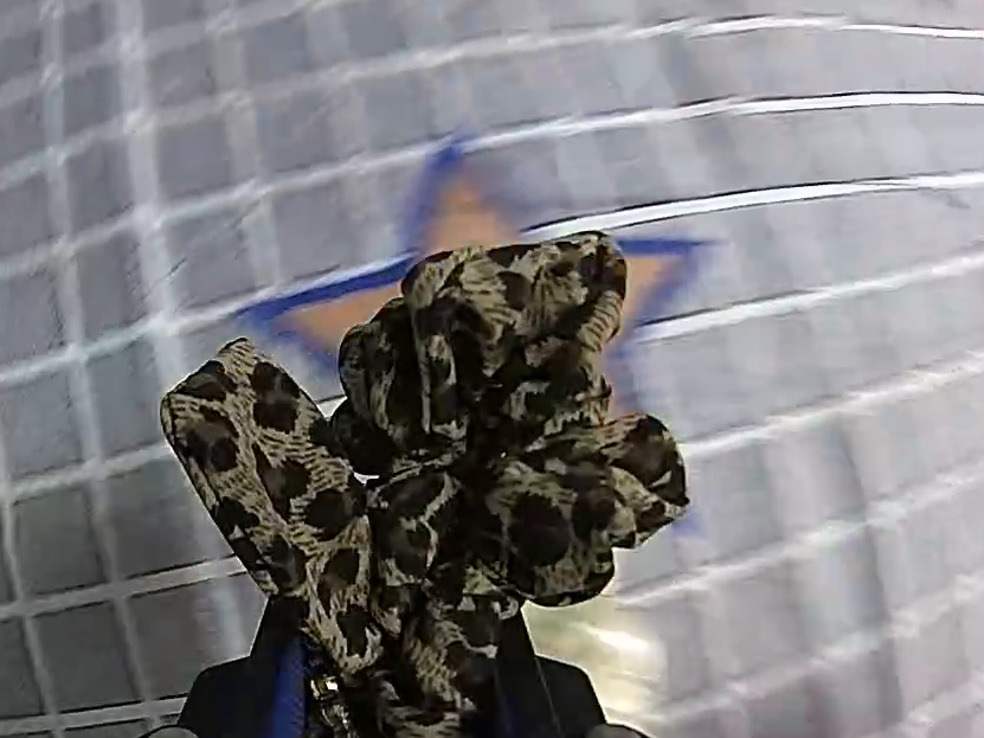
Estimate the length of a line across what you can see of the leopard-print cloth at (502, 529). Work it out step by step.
True size ~ 6.0 cm
Edges: (296, 618), (679, 453)
Size in pixels = sqrt((679 - 296)**2 + (618 - 453)**2) = 417 px
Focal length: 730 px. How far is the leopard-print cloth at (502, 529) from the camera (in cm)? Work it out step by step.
Depth = focal length * true size / size in pixels = 730 * 6.0 / 417 = 10.5 cm
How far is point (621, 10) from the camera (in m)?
0.254
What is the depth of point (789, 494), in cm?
22.5
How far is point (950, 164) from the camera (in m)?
0.240
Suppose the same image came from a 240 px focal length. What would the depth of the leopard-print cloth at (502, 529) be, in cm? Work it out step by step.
Depth = focal length * true size / size in pixels = 240 * 6.0 / 417 = 3.5 cm
